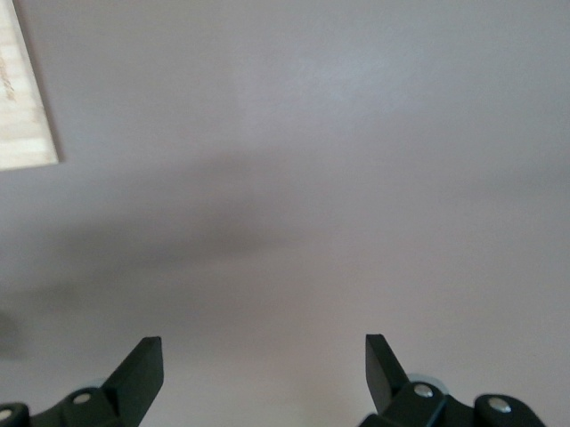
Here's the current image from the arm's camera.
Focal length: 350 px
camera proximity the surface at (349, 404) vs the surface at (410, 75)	surface at (410, 75)
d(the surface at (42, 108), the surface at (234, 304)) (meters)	0.384
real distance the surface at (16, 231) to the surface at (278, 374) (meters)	0.462
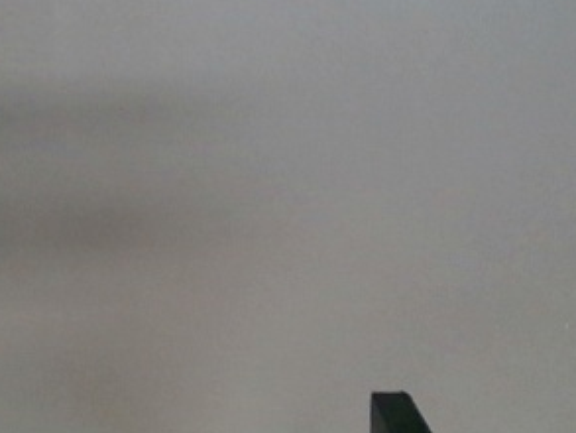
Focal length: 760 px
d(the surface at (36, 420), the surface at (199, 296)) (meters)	0.192
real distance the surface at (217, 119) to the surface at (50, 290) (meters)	0.210
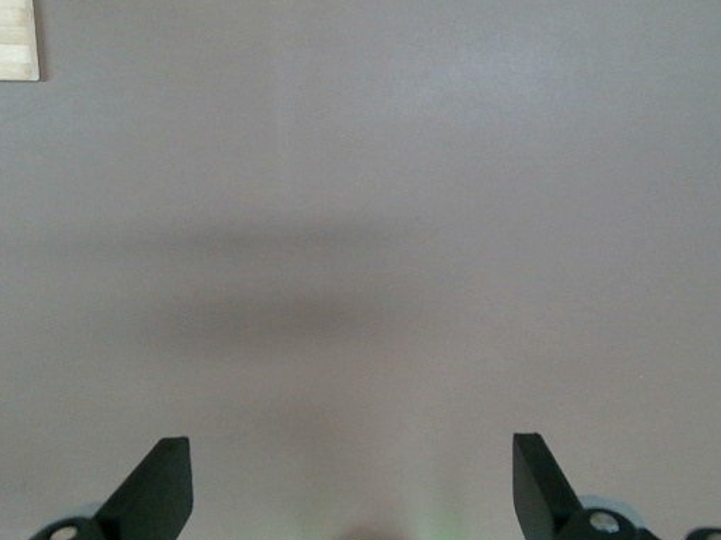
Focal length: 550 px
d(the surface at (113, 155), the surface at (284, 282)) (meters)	0.243
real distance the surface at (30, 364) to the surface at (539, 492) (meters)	0.739
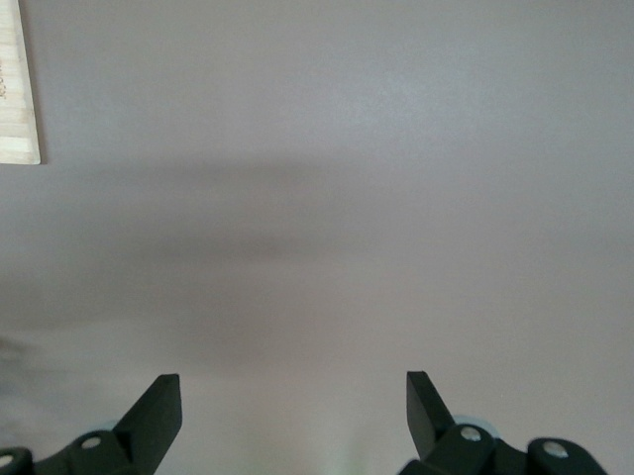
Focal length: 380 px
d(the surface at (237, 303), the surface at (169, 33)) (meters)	0.383
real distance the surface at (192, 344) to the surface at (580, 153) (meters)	0.630
